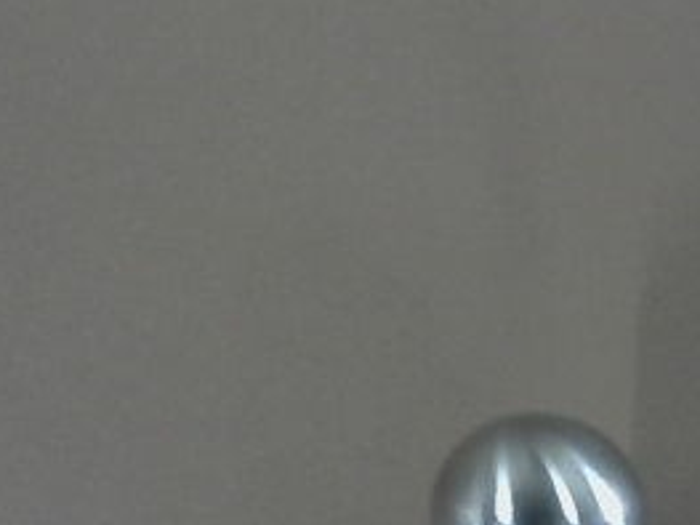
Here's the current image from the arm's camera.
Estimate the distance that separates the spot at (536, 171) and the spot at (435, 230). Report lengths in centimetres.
1.7 cm
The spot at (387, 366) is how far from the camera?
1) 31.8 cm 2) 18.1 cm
2) 18.1 cm
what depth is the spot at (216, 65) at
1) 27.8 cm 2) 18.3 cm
2) 18.3 cm
